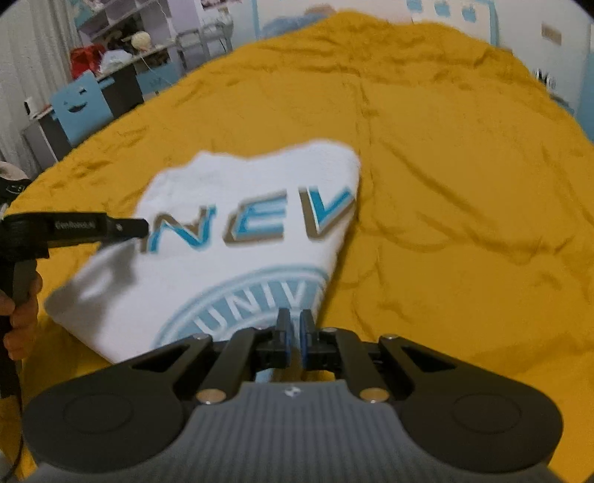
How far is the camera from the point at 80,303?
0.192 meters

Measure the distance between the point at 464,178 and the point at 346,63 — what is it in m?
0.784

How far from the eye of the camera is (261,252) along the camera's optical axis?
0.223 m

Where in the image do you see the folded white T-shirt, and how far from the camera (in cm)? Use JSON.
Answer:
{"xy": [241, 193], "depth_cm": 29.8}

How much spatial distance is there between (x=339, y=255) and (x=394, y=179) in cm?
14.4

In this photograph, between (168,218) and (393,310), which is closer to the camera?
(393,310)

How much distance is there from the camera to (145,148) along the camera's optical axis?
1.700ft

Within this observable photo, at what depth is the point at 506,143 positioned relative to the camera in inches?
13.97

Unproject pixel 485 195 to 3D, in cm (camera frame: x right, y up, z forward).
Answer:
(23.0, 6.8, 27.6)

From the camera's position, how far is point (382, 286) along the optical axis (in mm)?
220

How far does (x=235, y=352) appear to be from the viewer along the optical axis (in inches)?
3.20

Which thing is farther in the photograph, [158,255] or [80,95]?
[80,95]

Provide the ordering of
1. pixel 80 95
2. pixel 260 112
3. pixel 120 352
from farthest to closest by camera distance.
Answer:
pixel 80 95
pixel 260 112
pixel 120 352

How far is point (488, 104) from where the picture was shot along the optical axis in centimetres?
48.7

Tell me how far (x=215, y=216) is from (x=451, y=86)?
0.757 metres

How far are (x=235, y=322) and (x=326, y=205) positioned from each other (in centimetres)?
13.8

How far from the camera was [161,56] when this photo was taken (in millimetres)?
1486

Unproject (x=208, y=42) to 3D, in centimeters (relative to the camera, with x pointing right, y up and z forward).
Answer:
(-55.2, 134.9, 136.5)
